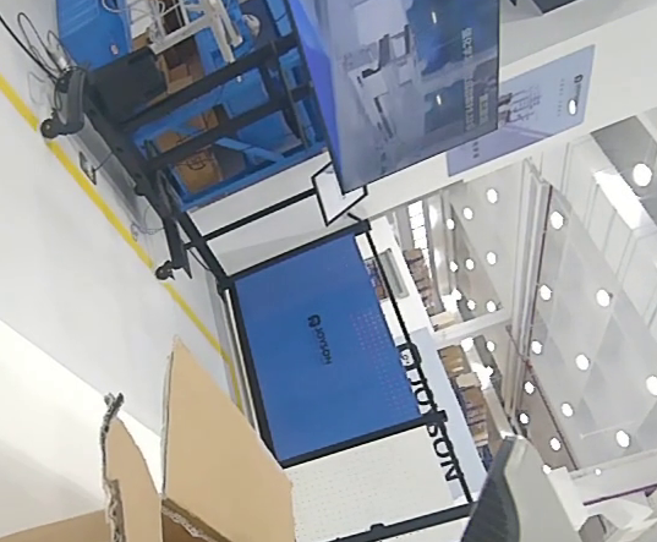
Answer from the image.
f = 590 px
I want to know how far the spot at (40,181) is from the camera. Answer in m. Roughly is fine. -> 2.14 meters
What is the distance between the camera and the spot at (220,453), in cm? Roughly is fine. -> 43 centimeters
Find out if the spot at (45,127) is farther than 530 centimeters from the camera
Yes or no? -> no
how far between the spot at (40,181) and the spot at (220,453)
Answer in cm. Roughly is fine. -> 202 centimeters
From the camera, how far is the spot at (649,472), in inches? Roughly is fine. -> 221 inches
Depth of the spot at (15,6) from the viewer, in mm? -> 2553 millimeters
